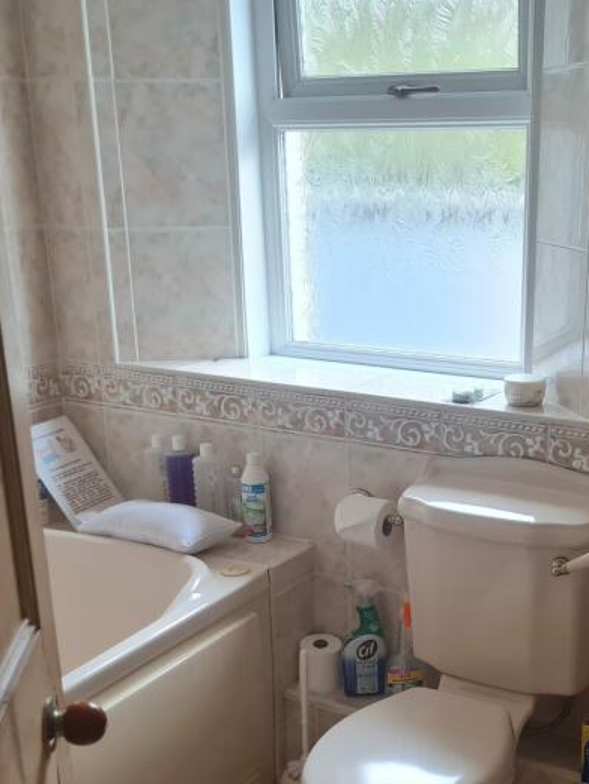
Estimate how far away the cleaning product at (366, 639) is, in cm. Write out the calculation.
Opposite edges: (364, 581), (363, 698)
Actual size ~ 26.1 cm
Size in the image = sqrt((364 - 363)**2 + (698 - 581)**2) = 117 px
Focal length ~ 1160 px
Distance from the camera = focal length * actual size / size in the image = 1160 * 26.1 / 117 = 258.8 cm
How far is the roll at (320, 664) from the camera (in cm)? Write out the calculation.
Opposite edges: (321, 632), (321, 695)
Actual size ~ 14.9 cm
Size in the image = 695 - 632 = 63 px
Distance from the camera = focal length * actual size / size in the image = 1160 * 14.9 / 63 = 274.3 cm
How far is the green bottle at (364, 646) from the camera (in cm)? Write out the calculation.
Opposite edges: (364, 580), (364, 698)
Actual size ~ 26.3 cm
Size in the image = 698 - 580 = 118 px
Distance from the camera = focal length * actual size / size in the image = 1160 * 26.3 / 118 = 258.5 cm
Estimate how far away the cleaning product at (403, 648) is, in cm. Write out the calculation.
Opposite edges: (405, 599), (405, 690)
Actual size ~ 20.6 cm
Size in the image = 690 - 599 = 91 px
Distance from the camera = focal length * actual size / size in the image = 1160 * 20.6 / 91 = 262.6 cm
